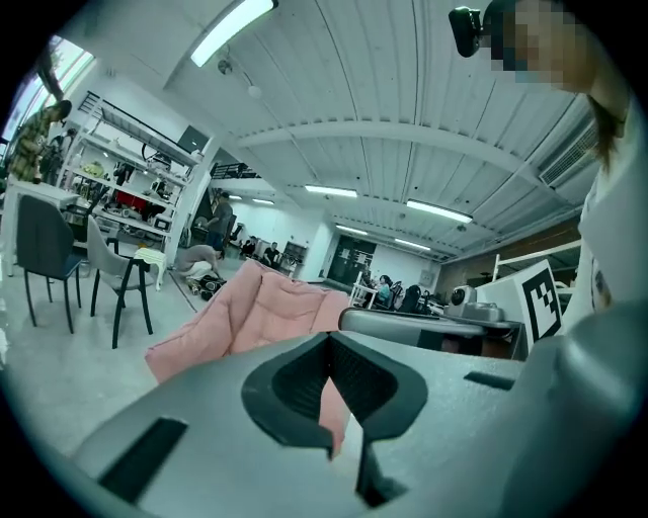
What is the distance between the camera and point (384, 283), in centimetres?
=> 379.8 centimetres
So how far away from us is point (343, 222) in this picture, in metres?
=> 4.901 metres
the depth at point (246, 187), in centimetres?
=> 456.0 centimetres
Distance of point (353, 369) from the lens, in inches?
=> 3.0 inches
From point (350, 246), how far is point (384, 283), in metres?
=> 1.589 metres
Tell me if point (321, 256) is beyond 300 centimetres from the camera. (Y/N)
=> Y
